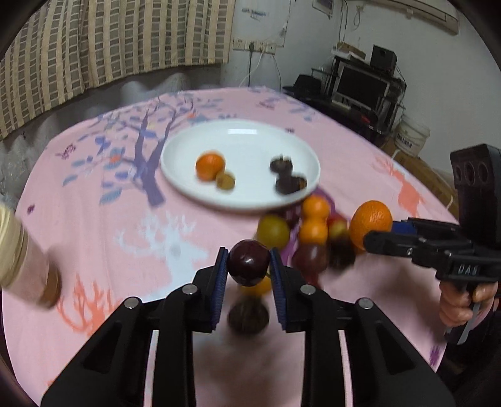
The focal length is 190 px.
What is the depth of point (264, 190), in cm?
27.7
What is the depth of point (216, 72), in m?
0.964
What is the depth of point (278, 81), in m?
1.215
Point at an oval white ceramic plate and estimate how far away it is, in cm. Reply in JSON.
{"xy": [247, 144], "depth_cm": 36.4}
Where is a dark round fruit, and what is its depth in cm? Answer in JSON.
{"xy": [247, 262], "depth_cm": 10.6}
